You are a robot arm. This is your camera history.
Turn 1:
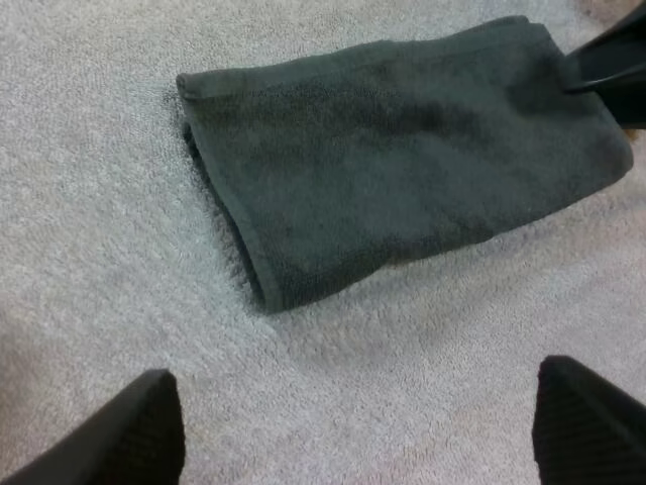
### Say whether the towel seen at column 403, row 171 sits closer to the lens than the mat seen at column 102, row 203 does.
no

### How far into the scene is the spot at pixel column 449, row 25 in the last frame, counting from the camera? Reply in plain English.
It's 44.7 centimetres away.

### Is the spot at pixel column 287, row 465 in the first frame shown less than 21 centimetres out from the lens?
no

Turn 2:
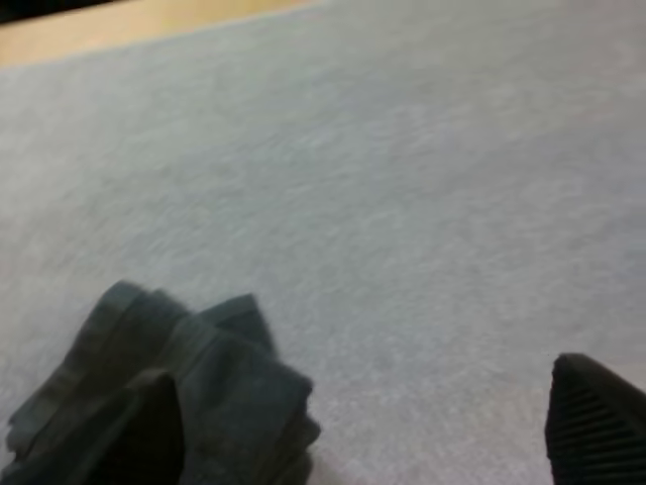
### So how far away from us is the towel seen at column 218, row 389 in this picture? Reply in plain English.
Somewhere near 38.4 centimetres.

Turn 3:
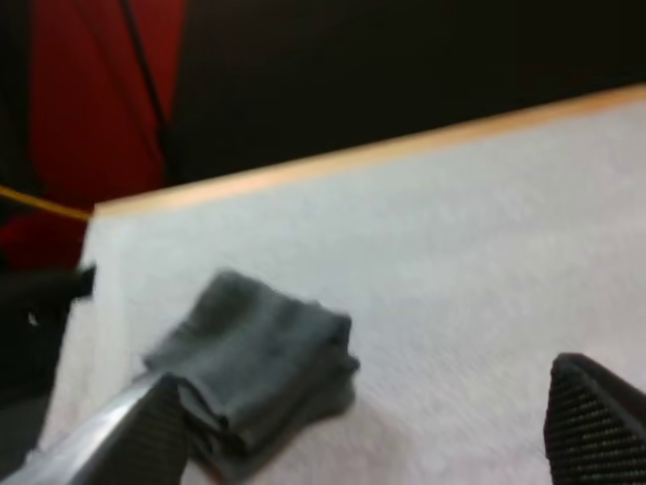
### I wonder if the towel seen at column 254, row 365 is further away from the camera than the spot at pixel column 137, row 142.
no

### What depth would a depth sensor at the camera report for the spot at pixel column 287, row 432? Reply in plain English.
Close to 49.7 centimetres.

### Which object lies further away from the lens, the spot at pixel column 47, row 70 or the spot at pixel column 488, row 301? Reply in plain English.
The spot at pixel column 47, row 70, it's more distant.

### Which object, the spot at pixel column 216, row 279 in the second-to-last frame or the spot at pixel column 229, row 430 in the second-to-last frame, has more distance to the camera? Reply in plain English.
the spot at pixel column 216, row 279 in the second-to-last frame

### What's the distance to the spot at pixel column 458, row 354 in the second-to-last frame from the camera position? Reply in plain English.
Roughly 46.5 centimetres.

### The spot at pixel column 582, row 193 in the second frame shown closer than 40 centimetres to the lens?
no

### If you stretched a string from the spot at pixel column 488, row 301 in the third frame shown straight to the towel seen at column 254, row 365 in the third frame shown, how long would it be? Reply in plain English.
Close to 25.5 centimetres.

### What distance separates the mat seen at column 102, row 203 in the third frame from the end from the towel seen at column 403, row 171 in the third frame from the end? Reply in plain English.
Somewhere around 17.5 centimetres.

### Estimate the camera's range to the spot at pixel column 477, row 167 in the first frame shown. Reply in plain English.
39.6 centimetres or so.

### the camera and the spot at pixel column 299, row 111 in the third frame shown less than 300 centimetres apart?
yes

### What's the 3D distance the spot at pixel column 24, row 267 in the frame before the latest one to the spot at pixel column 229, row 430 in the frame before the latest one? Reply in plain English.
Approximately 24.2 centimetres.

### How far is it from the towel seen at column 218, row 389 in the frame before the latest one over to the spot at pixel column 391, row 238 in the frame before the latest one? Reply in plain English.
Just about 19.8 centimetres.

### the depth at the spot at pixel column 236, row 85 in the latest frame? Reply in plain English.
Maybe 133.5 centimetres.

